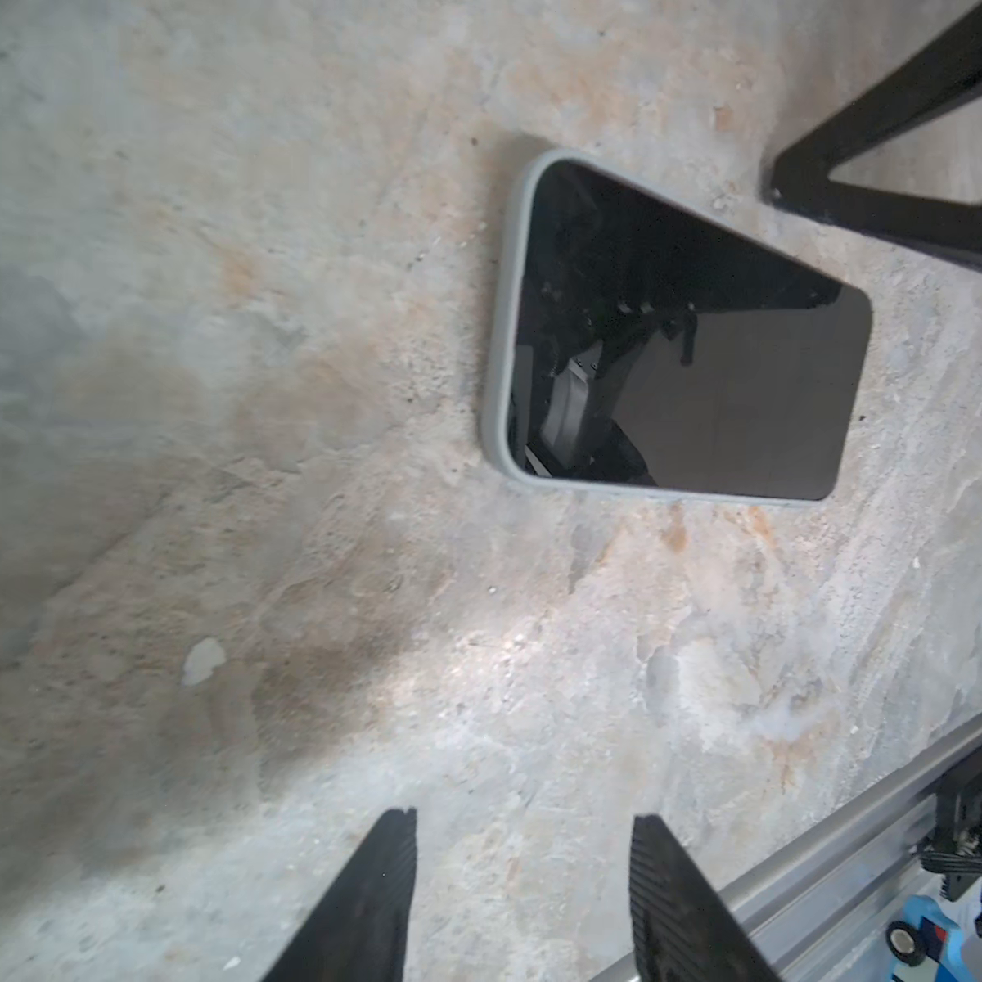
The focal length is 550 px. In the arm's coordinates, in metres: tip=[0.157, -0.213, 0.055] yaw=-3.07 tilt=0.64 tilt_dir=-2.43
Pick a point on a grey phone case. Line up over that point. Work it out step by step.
Grey phone case: pixel (499, 340)
Spot straight below the gripper: (410, 719)
Error right in the image ≈ 0.022 m
Error up in the image ≈ 0.089 m
Image right, in the arm's axes = (cos(yaw), sin(yaw)) = (cos(-3.07), sin(-3.07)) = (-0.997, -0.072)
Image up, in the arm's axes = (-sin(yaw), cos(yaw)) = (0.072, -0.997)
Move = error right * image right + error up * image up = 0.022 * (-0.997, -0.072) + 0.089 * (0.072, -0.997) = (-0.016, -0.090) m
Goal = tip + move = (0.157, -0.213) + (-0.016, -0.090) = (0.141, -0.303) m
Distance to move = sqrt((-0.016)^2 + (-0.090)^2) = 0.091 m
Lined up before moving (within 0.02 m)? 0.091 >= 0.02, so no
